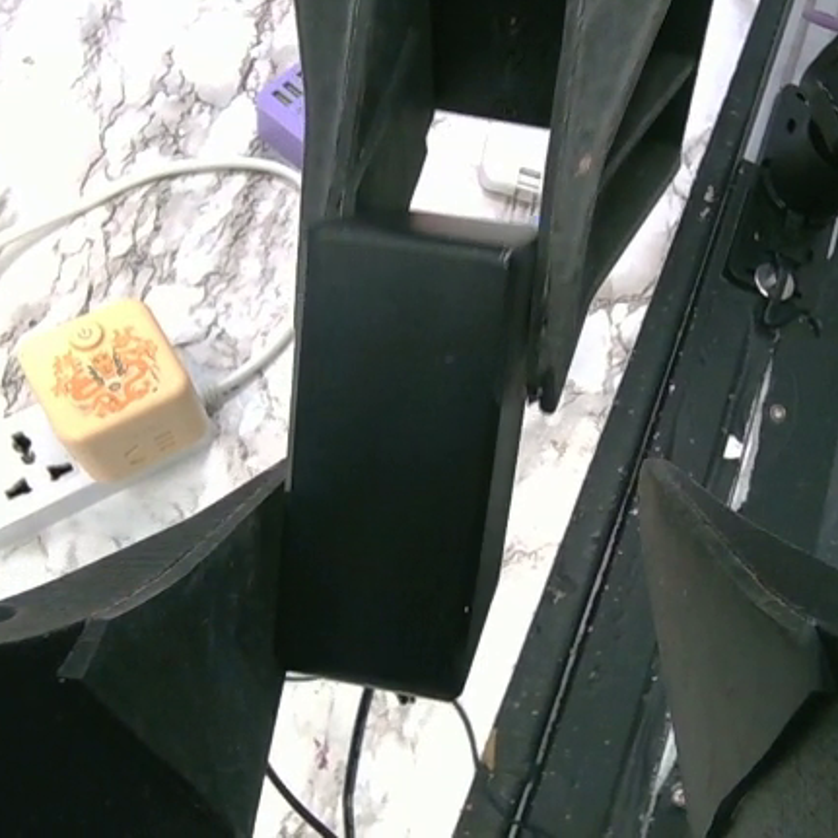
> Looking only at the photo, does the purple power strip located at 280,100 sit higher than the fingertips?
yes
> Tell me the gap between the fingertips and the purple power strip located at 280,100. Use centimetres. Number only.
39.6
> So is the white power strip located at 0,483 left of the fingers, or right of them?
left
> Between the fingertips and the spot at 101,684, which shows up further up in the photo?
the fingertips
